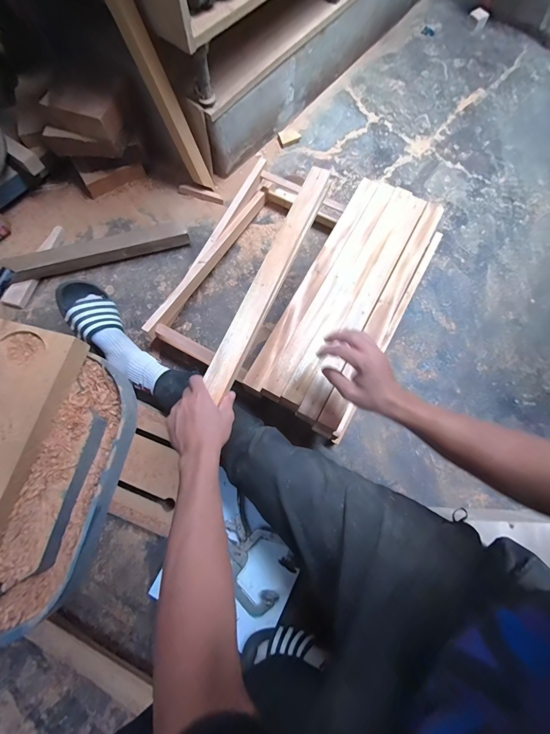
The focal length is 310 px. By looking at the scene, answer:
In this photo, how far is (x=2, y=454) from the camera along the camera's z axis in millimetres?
253

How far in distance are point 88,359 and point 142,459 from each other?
458 mm

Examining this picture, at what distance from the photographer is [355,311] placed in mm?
664

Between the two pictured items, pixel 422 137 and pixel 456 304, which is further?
pixel 422 137

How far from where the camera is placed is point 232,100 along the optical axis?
32.77 inches

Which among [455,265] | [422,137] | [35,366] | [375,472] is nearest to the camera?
[35,366]

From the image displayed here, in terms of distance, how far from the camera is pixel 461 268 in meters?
0.913

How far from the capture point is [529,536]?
21.77 inches

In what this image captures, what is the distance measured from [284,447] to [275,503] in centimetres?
9.3

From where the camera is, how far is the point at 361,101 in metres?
1.124

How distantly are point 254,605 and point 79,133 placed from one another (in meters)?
1.249

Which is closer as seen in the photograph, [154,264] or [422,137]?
[154,264]

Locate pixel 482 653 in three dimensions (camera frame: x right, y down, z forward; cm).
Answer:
(19.4, 26.8, 28.8)

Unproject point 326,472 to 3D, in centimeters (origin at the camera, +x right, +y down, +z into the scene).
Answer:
(8.6, 17.6, 51.7)

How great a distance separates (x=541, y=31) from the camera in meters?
1.296

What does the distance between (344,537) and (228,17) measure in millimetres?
1083

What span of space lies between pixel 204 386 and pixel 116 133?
837 mm

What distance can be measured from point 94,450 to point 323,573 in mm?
383

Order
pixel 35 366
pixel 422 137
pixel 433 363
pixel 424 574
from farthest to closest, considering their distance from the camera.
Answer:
pixel 422 137 → pixel 433 363 → pixel 424 574 → pixel 35 366

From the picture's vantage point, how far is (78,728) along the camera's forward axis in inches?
23.70

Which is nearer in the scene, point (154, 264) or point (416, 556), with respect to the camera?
point (416, 556)

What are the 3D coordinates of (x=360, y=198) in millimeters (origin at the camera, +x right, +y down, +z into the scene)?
(210, -413, 759)

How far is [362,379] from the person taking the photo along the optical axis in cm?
43.5
